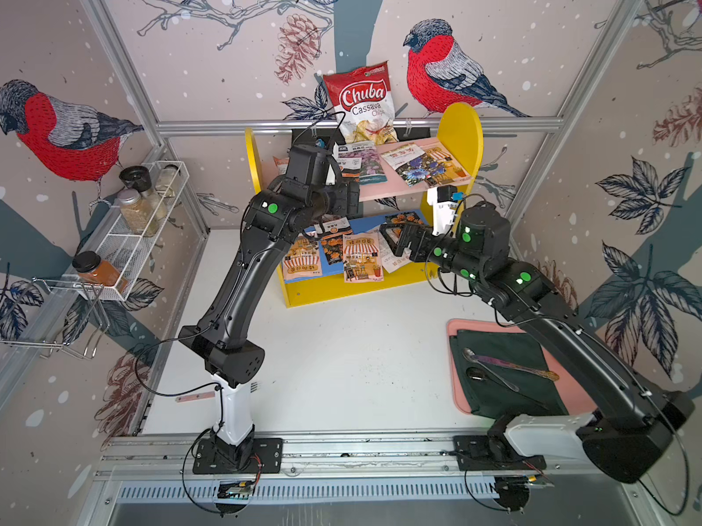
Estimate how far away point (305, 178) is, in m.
0.499
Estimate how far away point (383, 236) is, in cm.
62.3
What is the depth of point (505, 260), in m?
0.511
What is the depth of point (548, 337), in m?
0.447
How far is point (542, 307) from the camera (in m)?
0.452
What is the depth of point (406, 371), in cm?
87.7
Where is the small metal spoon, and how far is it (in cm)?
(513, 389), 83.8 cm
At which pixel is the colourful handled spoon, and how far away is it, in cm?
(469, 353), 89.2 cm
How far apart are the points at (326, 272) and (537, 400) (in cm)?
64.7
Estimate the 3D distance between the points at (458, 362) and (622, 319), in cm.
40.3
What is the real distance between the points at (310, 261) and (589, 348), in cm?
67.5
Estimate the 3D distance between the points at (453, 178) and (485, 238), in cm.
33.3
